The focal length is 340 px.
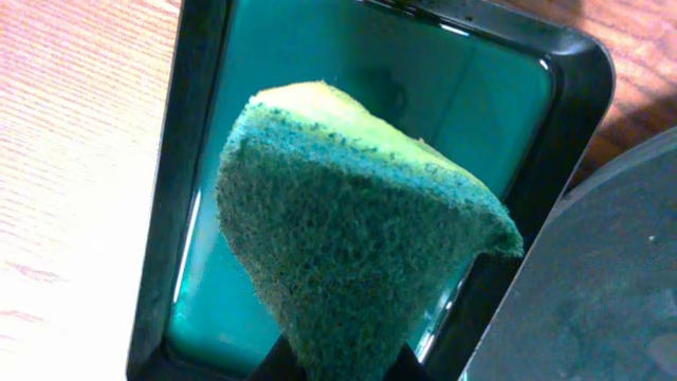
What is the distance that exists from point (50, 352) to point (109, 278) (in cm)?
8.8

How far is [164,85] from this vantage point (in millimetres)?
196

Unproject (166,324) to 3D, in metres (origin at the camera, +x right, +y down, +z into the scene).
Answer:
(-0.121, 0.092, 0.235)

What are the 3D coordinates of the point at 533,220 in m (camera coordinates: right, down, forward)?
(0.099, 0.015, 0.175)

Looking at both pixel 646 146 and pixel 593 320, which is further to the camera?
pixel 593 320

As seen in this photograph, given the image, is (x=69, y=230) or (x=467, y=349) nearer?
(x=467, y=349)

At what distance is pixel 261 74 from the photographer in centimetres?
18.9

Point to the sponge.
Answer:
(349,233)

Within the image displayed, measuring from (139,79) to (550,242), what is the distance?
0.857 ft

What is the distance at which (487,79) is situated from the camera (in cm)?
18.3

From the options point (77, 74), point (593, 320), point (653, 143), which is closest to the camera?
point (653, 143)

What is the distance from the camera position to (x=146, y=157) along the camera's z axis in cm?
20.8

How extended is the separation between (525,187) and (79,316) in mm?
310

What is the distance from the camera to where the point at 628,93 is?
184 millimetres

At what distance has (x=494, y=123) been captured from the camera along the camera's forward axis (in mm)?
189

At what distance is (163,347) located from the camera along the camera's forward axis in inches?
9.42

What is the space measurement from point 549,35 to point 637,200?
0.12 meters

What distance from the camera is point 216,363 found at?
0.812 ft
